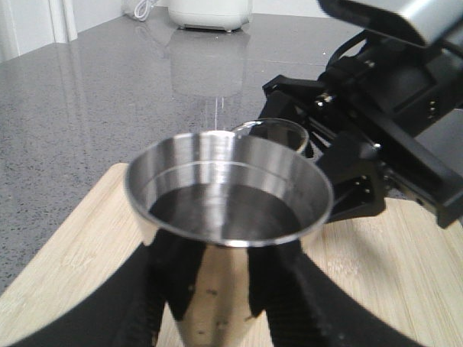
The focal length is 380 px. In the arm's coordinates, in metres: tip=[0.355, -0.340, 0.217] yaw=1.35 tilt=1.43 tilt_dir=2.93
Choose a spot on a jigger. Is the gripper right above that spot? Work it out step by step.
Jigger: pixel (231, 209)
Spot straight below the gripper: (217, 255)
Error right in the image: about 0.004 m
Error up in the image: about -0.002 m
Image right, in the arm's axes = (cos(yaw), sin(yaw)) = (cos(1.35), sin(1.35)) = (0.219, 0.976)
Image up, in the arm's axes = (-sin(yaw), cos(yaw)) = (-0.976, 0.219)
Move = error right * image right + error up * image up = 0.004 * (0.219, 0.976) + (-0.002) * (-0.976, 0.219) = (0.003, 0.003) m
Goal = tip + move = (0.355, -0.340) + (0.003, 0.003) = (0.358, -0.337) m
Distance to move = sqrt(0.003^2 + 0.003^2) = 0.004 m
Lined up (within 0.02 m)? 0.004 < 0.02, so yes
